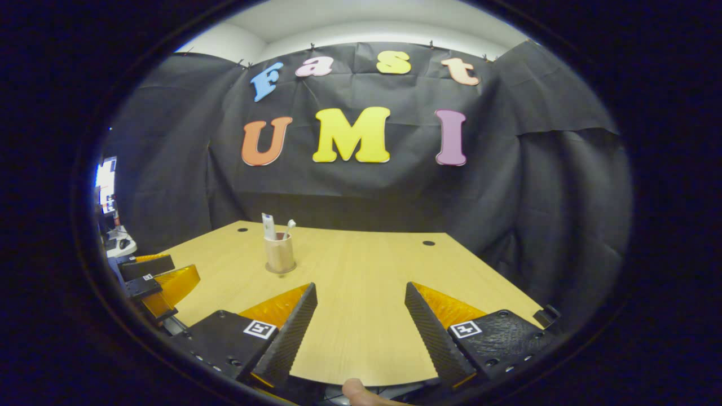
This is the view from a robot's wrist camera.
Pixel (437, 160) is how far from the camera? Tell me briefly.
Pixel (437, 160) lies at roughly 28.0 inches from the camera.

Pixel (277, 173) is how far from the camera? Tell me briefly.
Pixel (277, 173) lies at roughly 31.5 inches from the camera.

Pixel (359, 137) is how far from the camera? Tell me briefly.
Pixel (359, 137) lies at roughly 29.7 inches from the camera.

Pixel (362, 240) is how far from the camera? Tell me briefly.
Pixel (362, 240) lies at roughly 27.9 inches from the camera.

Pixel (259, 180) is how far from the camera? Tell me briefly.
Pixel (259, 180) lies at roughly 31.8 inches from the camera.

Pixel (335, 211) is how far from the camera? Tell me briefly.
Pixel (335, 211) lies at roughly 32.1 inches from the camera.

